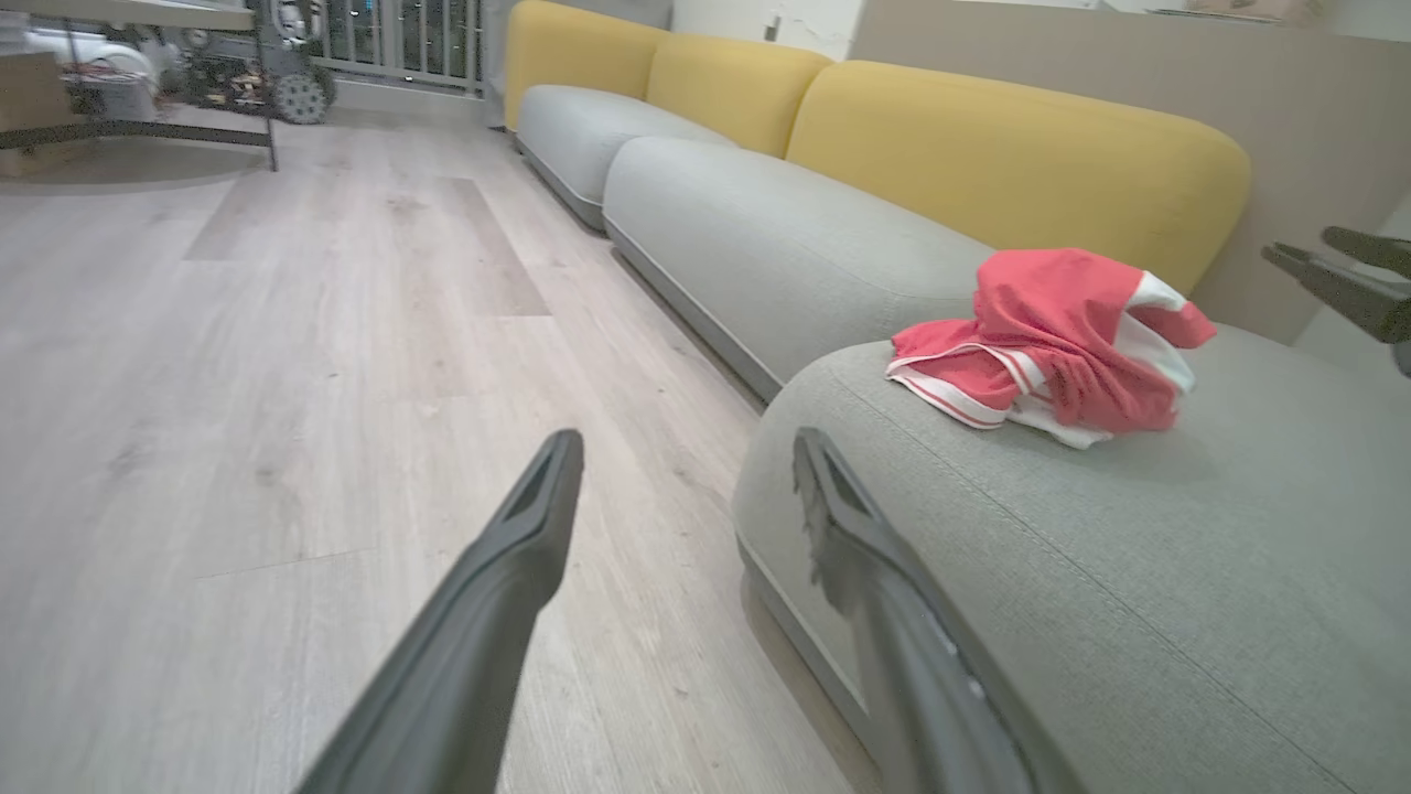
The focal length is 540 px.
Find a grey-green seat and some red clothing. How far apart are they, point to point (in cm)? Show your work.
Grey-green seat: at (1113, 575), depth ≈ 34.1 cm
Red clothing: at (1047, 342), depth ≈ 40.7 cm
Difference in the image plane ≈ 15.6 cm
Depth difference = 40.7 - 34.1 = 6.6 cm
Straight-line distance = √(difference in the image plane² + depth difference²) = √(15.6² + 6.6²) = 16.9 cm
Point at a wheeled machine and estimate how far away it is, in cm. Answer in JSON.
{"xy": [292, 93], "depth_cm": 235.9}
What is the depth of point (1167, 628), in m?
0.32
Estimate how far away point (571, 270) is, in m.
1.53
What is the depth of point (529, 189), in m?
2.15
